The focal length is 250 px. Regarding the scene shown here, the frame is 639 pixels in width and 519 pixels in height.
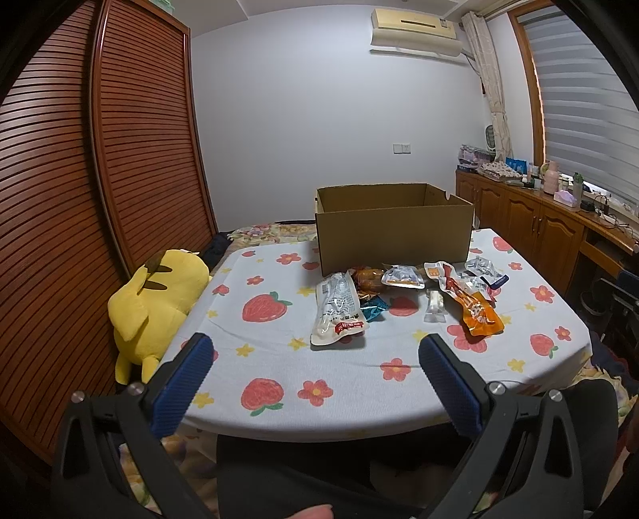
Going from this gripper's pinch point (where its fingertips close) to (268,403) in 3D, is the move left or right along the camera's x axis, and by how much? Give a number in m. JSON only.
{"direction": "left", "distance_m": 0.052}

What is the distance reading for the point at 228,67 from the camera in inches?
63.05

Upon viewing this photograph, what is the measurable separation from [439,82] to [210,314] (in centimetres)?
261.0

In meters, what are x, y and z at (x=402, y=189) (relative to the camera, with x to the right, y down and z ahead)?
(0.226, -0.200, 0.600)

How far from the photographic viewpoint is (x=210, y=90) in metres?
1.70

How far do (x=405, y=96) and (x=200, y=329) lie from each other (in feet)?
7.84

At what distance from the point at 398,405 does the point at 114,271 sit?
83.0 centimetres

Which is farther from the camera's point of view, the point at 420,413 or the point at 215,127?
the point at 215,127

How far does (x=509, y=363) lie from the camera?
21.7cm

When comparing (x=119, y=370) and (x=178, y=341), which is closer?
(x=178, y=341)

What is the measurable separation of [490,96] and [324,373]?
2490 mm

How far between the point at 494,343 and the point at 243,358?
1.100ft

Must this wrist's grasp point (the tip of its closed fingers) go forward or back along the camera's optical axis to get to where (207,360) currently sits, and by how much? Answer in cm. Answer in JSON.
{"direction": "back", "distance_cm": 3.2}

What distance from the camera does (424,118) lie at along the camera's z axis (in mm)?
1847

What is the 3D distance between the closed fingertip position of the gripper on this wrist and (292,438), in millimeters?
161

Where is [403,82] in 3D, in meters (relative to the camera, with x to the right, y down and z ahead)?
(0.796, -1.683, 1.688)

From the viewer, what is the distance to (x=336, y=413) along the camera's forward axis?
0.21 metres

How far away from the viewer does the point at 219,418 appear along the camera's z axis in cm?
21.1

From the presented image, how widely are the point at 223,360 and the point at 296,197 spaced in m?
2.09

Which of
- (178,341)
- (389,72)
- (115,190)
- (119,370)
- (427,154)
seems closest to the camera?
(178,341)

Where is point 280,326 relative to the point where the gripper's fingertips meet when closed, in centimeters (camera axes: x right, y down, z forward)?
(-5.2, 5.5, 21.3)

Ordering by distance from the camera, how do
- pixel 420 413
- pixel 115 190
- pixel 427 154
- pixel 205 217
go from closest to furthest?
pixel 420 413 → pixel 115 190 → pixel 205 217 → pixel 427 154

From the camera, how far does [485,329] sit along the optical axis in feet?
0.89

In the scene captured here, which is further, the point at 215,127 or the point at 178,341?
the point at 215,127

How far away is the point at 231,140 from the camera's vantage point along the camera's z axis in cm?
195.3

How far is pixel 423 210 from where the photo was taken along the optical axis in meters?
0.39

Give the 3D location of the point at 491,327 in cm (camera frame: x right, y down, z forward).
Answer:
(24.2, 8.7, 27.1)
